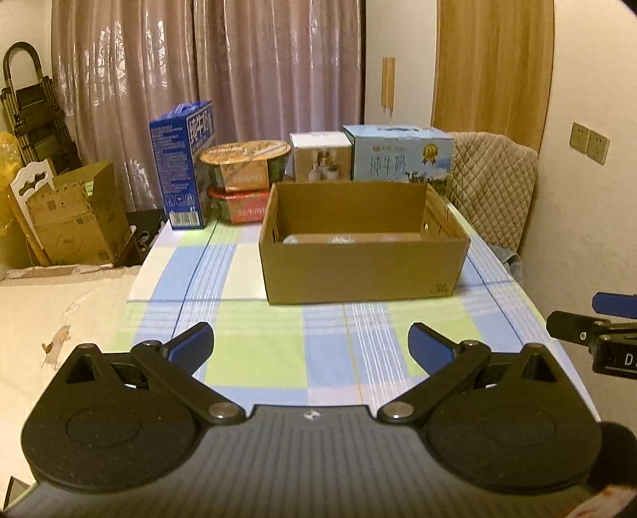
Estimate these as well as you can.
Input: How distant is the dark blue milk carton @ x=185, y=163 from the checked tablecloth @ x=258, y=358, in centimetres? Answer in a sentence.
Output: The checked tablecloth @ x=258, y=358 and the dark blue milk carton @ x=185, y=163 sit about 43.7 centimetres from each other.
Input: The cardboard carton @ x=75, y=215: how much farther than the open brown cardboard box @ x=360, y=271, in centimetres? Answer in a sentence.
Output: Relative to the camera, the cardboard carton @ x=75, y=215 is deeper than the open brown cardboard box @ x=360, y=271 by 46.9 centimetres.
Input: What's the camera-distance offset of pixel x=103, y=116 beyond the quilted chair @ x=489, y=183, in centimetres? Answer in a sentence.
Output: Along the depth axis, pixel x=103, y=116 lies beyond the quilted chair @ x=489, y=183 by 48.1 centimetres.
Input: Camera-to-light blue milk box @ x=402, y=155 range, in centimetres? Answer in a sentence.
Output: The camera depth at the light blue milk box @ x=402, y=155 is 65.8 centimetres.
